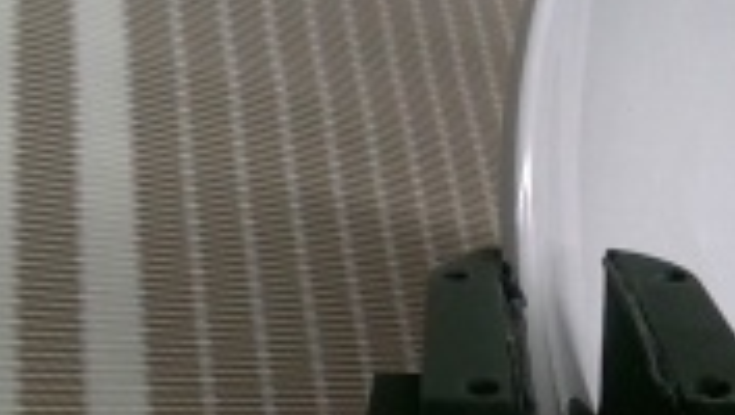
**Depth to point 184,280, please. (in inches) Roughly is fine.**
about 7 inches

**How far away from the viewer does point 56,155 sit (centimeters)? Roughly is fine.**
about 19 centimeters

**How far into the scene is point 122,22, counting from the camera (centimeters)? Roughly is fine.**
about 21 centimeters

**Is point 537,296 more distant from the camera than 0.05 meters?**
yes

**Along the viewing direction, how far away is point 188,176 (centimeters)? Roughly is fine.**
about 20 centimeters

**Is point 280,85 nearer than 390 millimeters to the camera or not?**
yes

